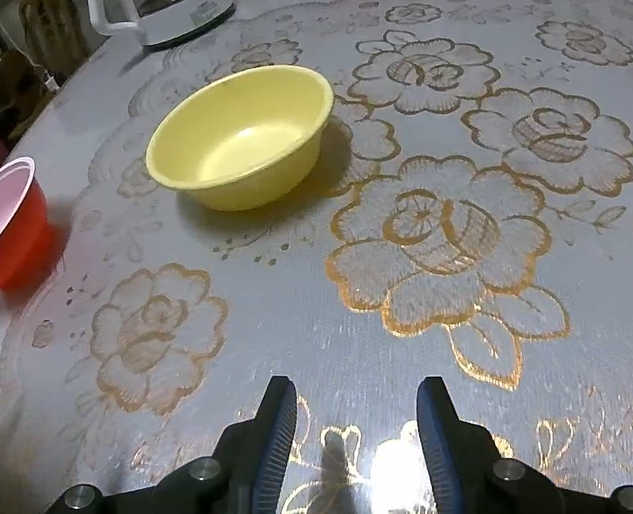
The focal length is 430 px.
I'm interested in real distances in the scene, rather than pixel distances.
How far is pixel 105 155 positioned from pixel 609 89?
417 millimetres

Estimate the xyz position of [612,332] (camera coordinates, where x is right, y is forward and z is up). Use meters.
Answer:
(0.129, 0.152, -0.032)

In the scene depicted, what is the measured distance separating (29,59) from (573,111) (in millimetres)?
2573

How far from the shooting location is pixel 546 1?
1.144ft

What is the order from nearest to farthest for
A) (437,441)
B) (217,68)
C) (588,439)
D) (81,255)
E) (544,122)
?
(437,441), (588,439), (544,122), (81,255), (217,68)

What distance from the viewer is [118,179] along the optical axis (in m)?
0.310

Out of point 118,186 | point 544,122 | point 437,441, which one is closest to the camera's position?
point 437,441

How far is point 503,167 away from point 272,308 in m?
0.148

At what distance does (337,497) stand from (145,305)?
146 mm

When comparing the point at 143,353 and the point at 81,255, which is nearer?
the point at 143,353

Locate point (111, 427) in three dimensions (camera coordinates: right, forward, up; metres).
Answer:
(-0.106, 0.185, -0.084)

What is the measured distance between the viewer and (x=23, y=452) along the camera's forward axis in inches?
7.37

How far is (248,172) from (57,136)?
349 millimetres

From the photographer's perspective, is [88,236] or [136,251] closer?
[136,251]

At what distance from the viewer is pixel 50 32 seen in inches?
64.53

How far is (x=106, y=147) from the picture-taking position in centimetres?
35.0

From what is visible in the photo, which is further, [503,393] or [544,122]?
[544,122]

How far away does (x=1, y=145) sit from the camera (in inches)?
79.00

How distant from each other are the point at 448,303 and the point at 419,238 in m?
0.040

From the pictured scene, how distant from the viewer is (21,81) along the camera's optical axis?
182.4 centimetres

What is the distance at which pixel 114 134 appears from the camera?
0.359 m

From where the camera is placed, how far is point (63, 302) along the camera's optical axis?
0.807 ft

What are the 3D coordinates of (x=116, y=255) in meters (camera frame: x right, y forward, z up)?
(-0.131, 0.257, 0.002)
